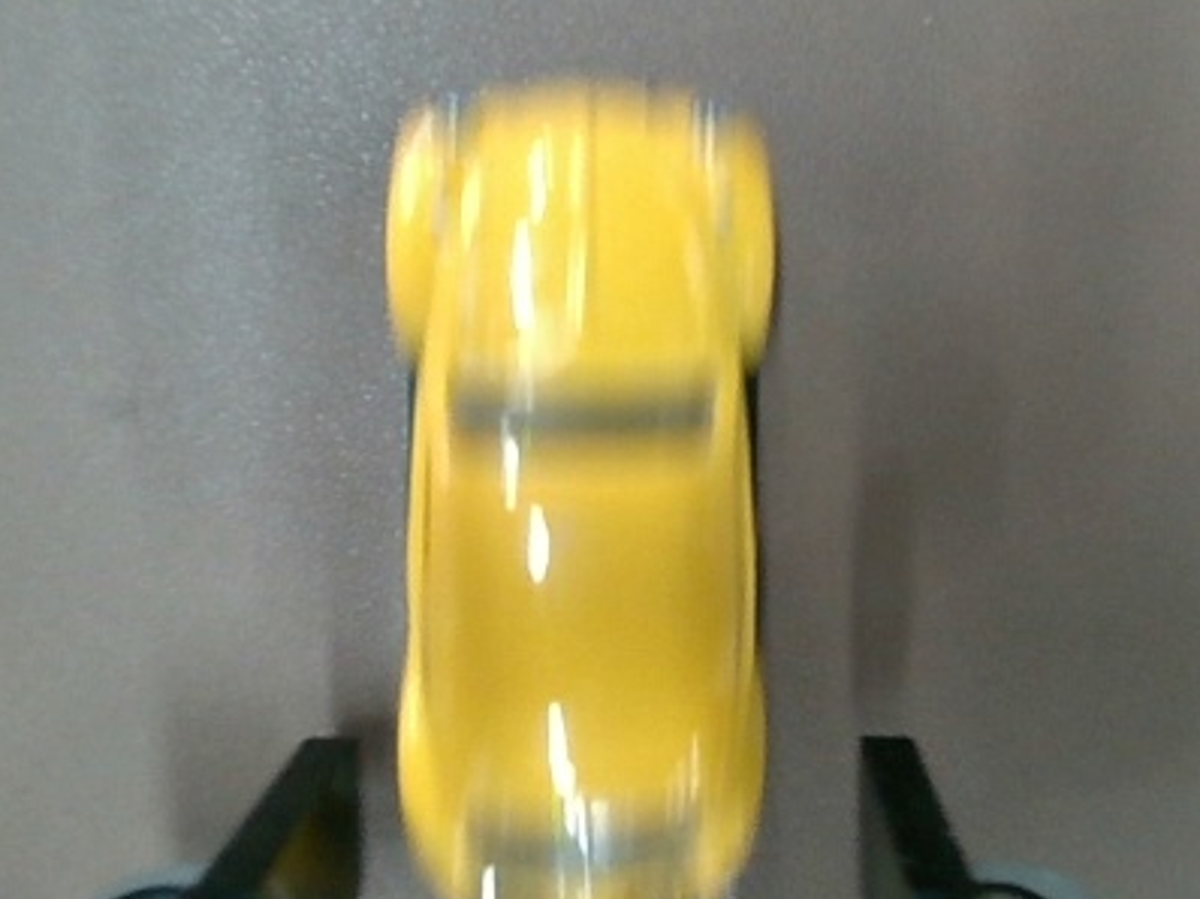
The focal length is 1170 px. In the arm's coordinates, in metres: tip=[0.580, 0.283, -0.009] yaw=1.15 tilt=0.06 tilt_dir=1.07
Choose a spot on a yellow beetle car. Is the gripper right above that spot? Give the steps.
Yellow beetle car: pixel (574, 224)
Going straight down, the gripper lands at: (608, 784)
Error right in the image ≈ -0.001 m
Error up in the image ≈ 0.078 m
Image right, in the arm's axes = (cos(yaw), sin(yaw)) = (cos(1.15), sin(1.15)) = (0.408, 0.913)
Image up, in the arm's axes = (-sin(yaw), cos(yaw)) = (-0.913, 0.408)
Move = error right × image right + error up × image up = -0.001 × (0.408, 0.913) + 0.078 × (-0.913, 0.408) = (-0.072, 0.031) m
Goal = tip + move = (0.580, 0.283) + (-0.072, 0.031) = (0.508, 0.314) m
Length of the move = √((-0.072)² + 0.031²) = 0.078 m
Lined up (within 0.02 m)? 0.078 ≥ 0.02, so no
